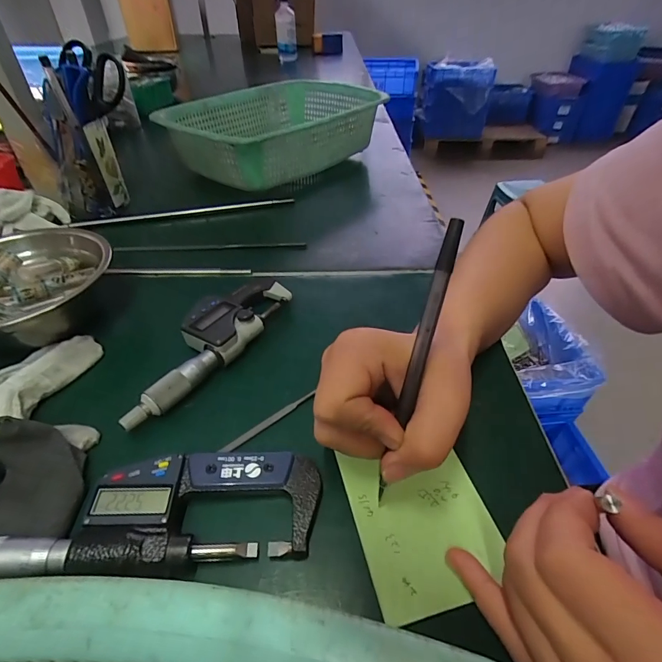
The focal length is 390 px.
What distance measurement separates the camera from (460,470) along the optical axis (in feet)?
0.712

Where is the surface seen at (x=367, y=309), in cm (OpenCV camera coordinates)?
(3.0, -1.8, 32.7)

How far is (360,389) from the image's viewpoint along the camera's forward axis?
179 mm

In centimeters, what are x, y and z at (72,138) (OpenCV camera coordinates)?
(-26.2, -19.5, 39.8)

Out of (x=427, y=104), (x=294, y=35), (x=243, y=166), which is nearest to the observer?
(x=243, y=166)

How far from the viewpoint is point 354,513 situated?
0.204 meters

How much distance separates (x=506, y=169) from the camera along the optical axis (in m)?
2.511

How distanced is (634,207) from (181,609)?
273 millimetres

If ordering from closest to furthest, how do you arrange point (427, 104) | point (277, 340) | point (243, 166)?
point (277, 340)
point (243, 166)
point (427, 104)

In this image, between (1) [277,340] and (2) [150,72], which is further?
(2) [150,72]

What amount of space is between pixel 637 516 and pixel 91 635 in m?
0.184

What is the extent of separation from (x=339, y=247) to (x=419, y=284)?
7.91 inches

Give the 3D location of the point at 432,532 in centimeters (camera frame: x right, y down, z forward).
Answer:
(5.1, 10.1, 19.6)

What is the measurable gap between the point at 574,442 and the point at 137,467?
0.893m

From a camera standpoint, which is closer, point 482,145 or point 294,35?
point 294,35

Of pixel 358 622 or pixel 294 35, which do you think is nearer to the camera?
pixel 358 622

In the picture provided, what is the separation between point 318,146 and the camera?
0.500 metres

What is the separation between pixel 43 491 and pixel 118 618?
0.140 meters

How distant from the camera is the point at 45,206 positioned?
0.421 m

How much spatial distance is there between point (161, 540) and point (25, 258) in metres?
0.270

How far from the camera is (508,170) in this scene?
2525 mm

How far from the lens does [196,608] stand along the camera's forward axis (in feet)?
0.337

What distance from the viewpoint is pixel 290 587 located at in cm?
18.2
